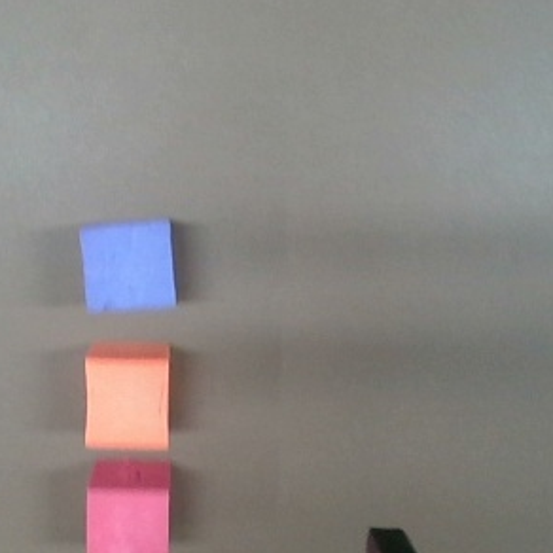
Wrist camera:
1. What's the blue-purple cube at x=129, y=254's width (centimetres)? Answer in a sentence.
The estimated width of the blue-purple cube at x=129, y=254 is 6.1 cm.
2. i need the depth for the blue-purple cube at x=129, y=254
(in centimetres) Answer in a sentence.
The z-distance from the camera to the blue-purple cube at x=129, y=254 is 50.4 cm.
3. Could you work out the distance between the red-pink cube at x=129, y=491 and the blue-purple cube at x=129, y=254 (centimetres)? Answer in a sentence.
The distance from the red-pink cube at x=129, y=491 to the blue-purple cube at x=129, y=254 is 17.3 cm.
